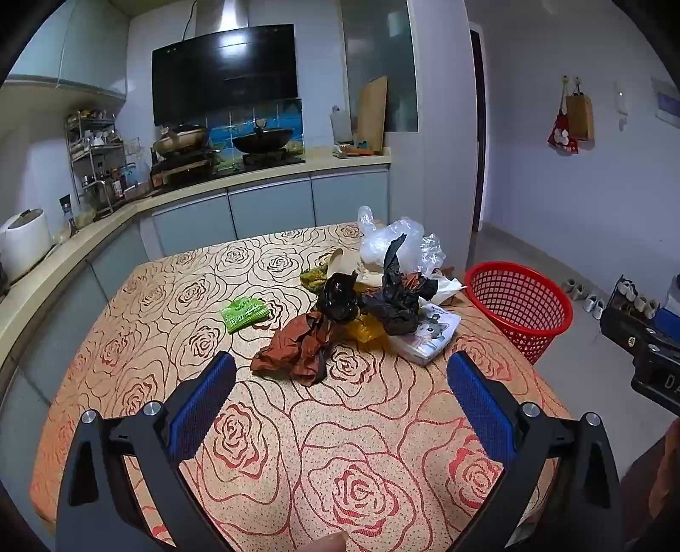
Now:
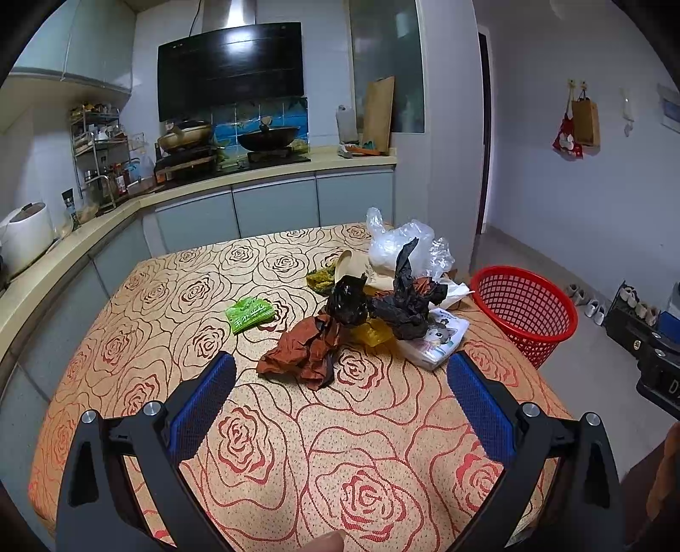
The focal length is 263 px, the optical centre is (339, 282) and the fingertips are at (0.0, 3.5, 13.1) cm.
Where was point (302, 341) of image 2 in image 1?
[293, 338]
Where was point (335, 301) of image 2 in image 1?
[326, 298]
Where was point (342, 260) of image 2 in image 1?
[334, 259]
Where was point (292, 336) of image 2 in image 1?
[284, 333]
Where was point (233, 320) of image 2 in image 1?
[228, 319]
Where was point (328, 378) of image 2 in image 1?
[320, 374]
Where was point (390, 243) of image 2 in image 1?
[380, 240]
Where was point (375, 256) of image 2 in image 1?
[366, 253]
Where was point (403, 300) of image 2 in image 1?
[392, 295]
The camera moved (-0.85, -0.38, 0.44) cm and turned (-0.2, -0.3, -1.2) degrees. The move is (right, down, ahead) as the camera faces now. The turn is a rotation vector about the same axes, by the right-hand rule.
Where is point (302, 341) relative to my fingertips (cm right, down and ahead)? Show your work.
Same point in image 1: (293, 338)
Lens distortion: small
With the camera's turn undone = (293, 338) rotated by (0.2, 0.3, 1.2) degrees = (293, 336)
Shift in x = 293 - 302 = -9 px, too small to triangulate
Estimated depth ≈ 23.8 cm
Right of the camera ≈ -3.5 cm
Down from the camera ≈ 5.5 cm
Offset = (right, down, depth) - fingertips = (-3.5, 5.5, 23.8) - (0.0, 3.5, 13.1) = (-3.5, 2.0, 10.7) cm
Is that point where the fingertips would close? no
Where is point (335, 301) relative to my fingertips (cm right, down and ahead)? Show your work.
Same point in image 1: (326, 298)
Lens distortion: small
With the camera's turn undone = (326, 298) rotated by (0.2, 0.3, 1.2) degrees = (327, 297)
Shift in x = 327 - 335 = -8 px, too small to triangulate
Estimated depth ≈ 25.4 cm
Right of the camera = (x - centre x) · depth / focal length = (335 - 339) · 25.4 / 263 = -0.4 cm
Down from the camera = (y - centre y) · depth / focal length = (301 - 282) · 25.4 / 263 = 1.8 cm
Offset = (right, down, depth) - fingertips = (-0.4, 1.8, 25.4) - (0.0, 3.5, 13.1) = (-0.4, -1.7, 12.3) cm
Is that point where the fingertips would close? no
